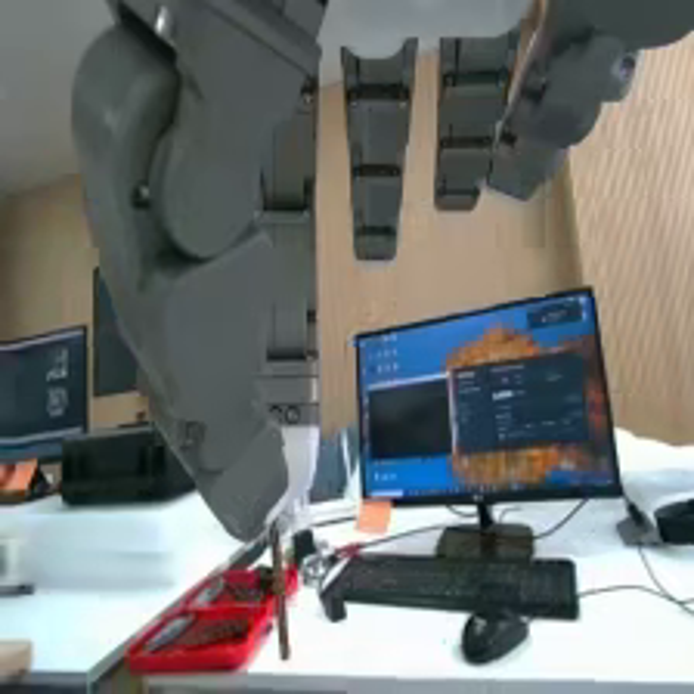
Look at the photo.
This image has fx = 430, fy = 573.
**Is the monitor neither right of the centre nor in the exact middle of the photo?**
no

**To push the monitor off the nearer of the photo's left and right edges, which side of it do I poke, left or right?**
left

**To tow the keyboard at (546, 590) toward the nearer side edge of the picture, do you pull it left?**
no

